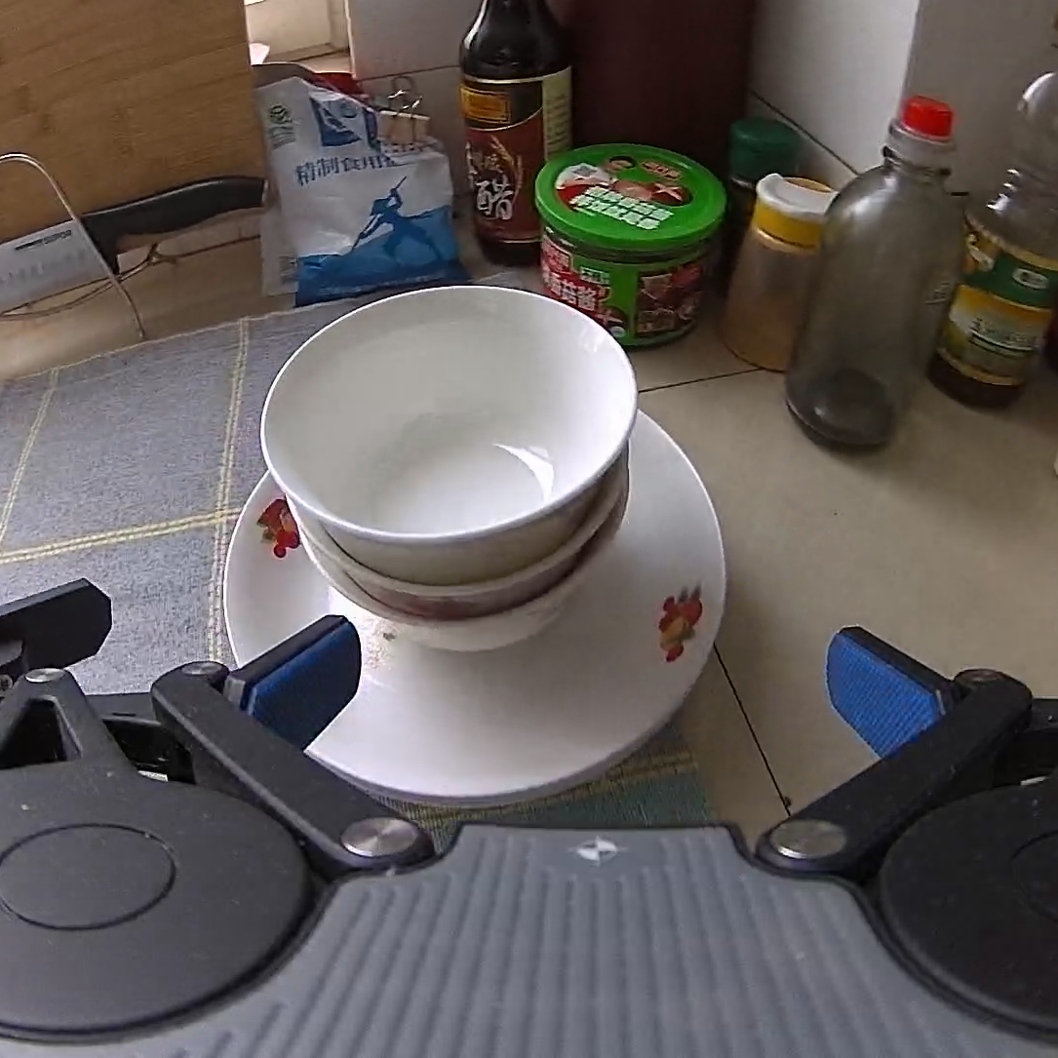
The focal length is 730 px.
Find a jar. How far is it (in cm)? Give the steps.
Position in the image: (629, 219)
Endpoints: (542, 223), (709, 264)
Apparent span = √((709 - 542)² + (264 - 223)²) = 172 px
True span ≈ 8.9 cm
Distance from the camera = focal length × true span / apparent span = 730 × 8.9 / 172 = 37.8 cm
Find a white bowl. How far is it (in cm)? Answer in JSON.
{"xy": [450, 430], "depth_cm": 23.9}
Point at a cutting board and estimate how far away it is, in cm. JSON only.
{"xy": [87, 43], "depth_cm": 32.4}
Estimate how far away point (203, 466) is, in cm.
32.7
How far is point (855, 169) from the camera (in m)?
0.338
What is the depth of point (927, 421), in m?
0.347
